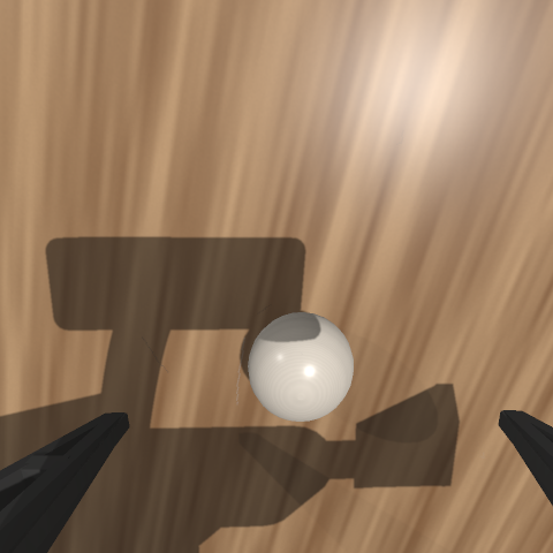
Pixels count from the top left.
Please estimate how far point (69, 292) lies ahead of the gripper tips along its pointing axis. 0.019 m.
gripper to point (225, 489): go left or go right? That's left.
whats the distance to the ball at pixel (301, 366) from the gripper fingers Around 0.018 m, I'd say.
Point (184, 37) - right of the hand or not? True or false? False.
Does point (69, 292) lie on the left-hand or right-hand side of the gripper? I'm going with left.
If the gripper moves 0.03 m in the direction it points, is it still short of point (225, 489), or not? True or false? False.
